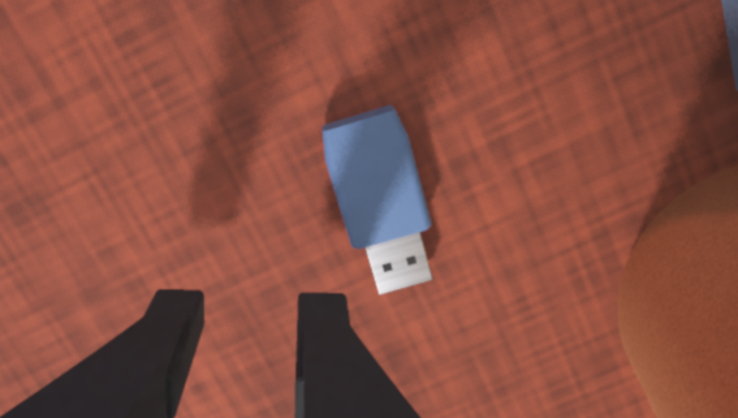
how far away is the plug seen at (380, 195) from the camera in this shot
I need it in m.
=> Roughly 0.152 metres from the viewpoint.
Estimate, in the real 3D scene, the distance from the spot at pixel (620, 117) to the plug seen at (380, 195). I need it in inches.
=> 2.1 inches
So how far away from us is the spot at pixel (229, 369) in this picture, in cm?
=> I'd estimate 17.0 centimetres.
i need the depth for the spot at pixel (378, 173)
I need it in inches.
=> Somewhere near 6.0 inches.
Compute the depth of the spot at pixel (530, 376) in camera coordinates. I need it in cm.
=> 17.6 centimetres.
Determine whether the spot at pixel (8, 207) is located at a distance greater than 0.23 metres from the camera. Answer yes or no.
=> No.
